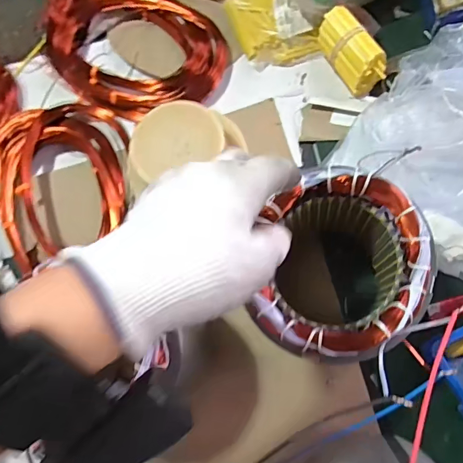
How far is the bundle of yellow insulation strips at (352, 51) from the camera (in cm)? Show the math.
Endpoints: (324, 14), (377, 83)
Actual size ≈ 9.6 cm
Size in pixels = √((377 - 324)² + (83 - 14)²) = 87 px
Focal length ≈ 400 px
Distance from the camera = focal length × actual size / size in pixels = 400 × 9.6 / 87 = 44.1 cm
